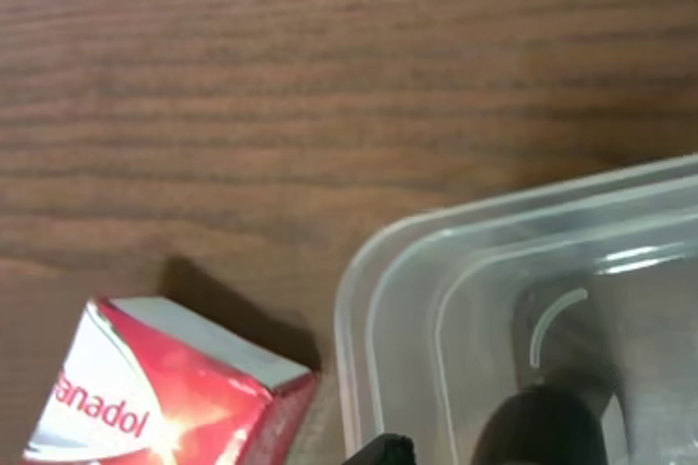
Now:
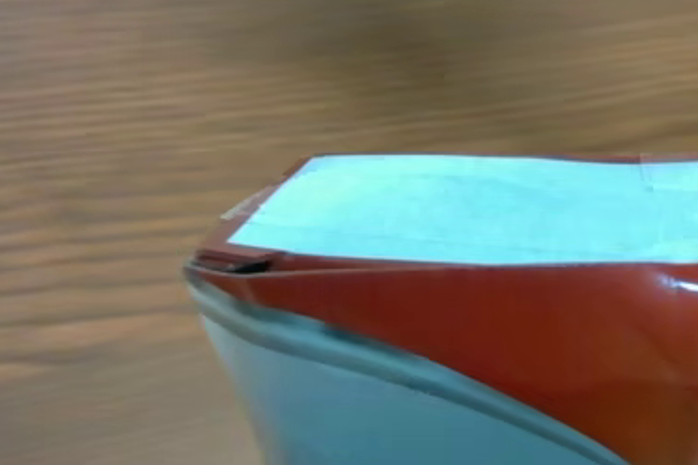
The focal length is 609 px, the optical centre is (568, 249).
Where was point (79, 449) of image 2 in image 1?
hidden
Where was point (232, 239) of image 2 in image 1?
moved
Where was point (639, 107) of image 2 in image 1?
out of view
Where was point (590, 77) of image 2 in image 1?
out of view
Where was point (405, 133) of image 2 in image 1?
out of view
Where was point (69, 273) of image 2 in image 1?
[91, 157]
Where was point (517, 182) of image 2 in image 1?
moved
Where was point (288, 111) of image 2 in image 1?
out of view
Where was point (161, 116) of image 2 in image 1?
out of view
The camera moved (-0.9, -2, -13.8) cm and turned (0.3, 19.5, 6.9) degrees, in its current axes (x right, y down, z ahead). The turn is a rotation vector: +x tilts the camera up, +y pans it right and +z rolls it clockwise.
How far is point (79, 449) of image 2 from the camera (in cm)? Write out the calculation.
Same point in image 1: hidden, so can't triangulate
Depth: about 28.8 cm
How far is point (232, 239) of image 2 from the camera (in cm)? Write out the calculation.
Same point in image 1: it moved, so can't triangulate
Depth: about 6.1 cm
